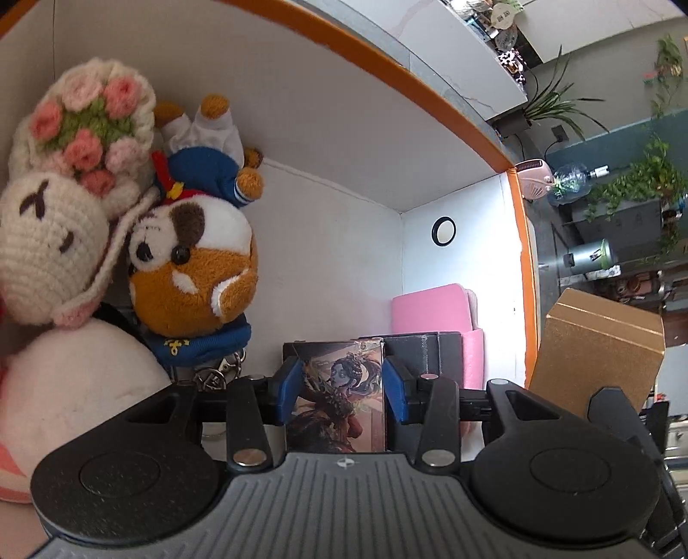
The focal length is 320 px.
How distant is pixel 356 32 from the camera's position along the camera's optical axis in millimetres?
961

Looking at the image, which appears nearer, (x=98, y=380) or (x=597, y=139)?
(x=98, y=380)

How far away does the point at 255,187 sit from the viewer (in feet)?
0.43

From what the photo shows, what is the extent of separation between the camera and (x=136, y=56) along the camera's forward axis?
0.300ft

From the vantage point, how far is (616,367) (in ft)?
0.30

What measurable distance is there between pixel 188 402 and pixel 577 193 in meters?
2.66

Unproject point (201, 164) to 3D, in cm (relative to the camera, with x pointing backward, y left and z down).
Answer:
(-11.9, 6.0, -5.3)

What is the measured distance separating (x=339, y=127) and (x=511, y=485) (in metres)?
0.18

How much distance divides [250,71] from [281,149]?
2.66 inches

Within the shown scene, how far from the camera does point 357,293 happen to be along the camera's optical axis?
223mm

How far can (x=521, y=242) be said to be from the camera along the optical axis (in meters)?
0.18

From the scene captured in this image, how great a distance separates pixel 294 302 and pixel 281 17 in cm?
15.3

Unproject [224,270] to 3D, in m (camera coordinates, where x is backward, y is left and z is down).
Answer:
(-0.120, 0.047, -0.008)

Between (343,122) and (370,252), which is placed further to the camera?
(370,252)

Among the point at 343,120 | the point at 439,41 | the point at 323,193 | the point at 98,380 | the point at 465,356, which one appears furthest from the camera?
the point at 439,41

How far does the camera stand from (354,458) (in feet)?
0.20

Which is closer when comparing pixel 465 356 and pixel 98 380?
pixel 98 380

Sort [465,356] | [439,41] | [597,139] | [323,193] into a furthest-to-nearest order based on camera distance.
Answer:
[597,139], [439,41], [323,193], [465,356]

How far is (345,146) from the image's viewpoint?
0.602ft

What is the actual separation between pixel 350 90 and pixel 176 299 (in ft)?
0.41

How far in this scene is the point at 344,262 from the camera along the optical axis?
219mm

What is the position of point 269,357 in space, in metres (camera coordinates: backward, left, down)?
(-0.177, 0.043, 0.038)

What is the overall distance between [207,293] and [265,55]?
0.348ft
